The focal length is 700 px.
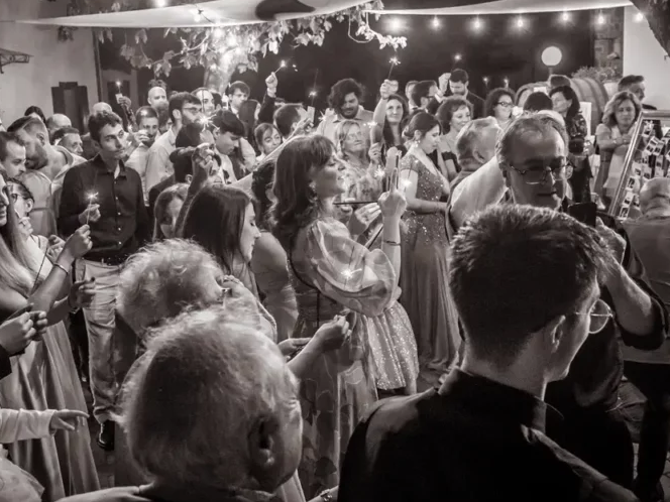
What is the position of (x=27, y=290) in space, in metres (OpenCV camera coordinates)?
(-1.25, 0.16, 2.76)

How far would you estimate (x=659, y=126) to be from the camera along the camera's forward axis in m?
5.11

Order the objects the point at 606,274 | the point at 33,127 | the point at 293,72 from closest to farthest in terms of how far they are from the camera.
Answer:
the point at 606,274 → the point at 33,127 → the point at 293,72

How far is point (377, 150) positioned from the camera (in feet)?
21.3

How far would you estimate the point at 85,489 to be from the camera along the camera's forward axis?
9.48 feet

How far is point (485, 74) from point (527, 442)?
19.5 meters

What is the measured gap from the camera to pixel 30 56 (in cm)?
1479

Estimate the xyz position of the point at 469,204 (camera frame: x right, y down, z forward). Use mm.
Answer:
(680, -240, 3582)

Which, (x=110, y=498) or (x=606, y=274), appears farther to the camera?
(x=606, y=274)

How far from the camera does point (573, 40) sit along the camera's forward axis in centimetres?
1778

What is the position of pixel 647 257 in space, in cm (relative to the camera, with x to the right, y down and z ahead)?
(140, 3, 325)

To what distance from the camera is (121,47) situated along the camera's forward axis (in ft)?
56.6

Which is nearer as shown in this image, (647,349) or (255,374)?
(255,374)

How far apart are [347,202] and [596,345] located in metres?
1.44

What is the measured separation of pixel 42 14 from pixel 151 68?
127 inches

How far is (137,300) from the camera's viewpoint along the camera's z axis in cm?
203

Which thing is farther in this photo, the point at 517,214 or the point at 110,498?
the point at 517,214

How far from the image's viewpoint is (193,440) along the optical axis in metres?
1.07

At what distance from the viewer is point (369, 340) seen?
348cm

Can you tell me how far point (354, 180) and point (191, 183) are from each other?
4.30 ft

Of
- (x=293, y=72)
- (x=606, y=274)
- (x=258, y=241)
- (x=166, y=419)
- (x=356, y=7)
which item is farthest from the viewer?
(x=293, y=72)

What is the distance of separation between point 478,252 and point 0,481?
1400 millimetres

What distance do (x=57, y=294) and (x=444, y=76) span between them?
8.07 metres
